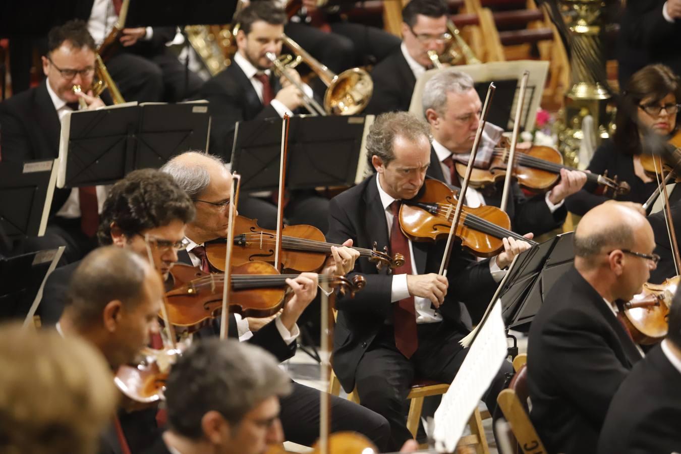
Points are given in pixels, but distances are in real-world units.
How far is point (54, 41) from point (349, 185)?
1830 mm

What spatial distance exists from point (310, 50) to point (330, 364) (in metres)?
6.54

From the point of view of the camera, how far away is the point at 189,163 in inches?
264

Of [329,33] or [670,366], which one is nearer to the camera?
[670,366]

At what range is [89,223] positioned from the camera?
964 centimetres

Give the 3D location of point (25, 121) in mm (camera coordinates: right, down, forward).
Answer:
(-1718, -574, 9758)

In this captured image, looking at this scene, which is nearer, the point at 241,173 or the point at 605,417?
the point at 605,417

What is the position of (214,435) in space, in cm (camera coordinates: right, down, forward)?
(-25, 42, 361)

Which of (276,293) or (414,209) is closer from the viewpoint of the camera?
(276,293)

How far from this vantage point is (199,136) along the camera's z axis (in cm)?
949

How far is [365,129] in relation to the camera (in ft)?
32.4

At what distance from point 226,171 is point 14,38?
204 inches

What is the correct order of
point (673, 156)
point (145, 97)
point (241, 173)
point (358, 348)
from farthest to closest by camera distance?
point (145, 97) > point (241, 173) > point (358, 348) > point (673, 156)

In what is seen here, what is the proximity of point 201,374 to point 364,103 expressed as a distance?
8375 millimetres

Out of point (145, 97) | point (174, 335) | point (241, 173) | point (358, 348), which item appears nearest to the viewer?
point (174, 335)

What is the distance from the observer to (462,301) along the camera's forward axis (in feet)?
25.0

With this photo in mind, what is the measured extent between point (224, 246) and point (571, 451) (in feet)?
6.12

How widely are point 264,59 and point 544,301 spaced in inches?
253

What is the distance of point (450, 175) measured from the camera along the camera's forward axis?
891 cm

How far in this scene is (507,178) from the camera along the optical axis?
8523 mm

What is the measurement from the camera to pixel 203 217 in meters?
6.52

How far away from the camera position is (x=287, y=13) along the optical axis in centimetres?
1427

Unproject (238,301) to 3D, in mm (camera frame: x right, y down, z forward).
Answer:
(-332, 243, 5836)
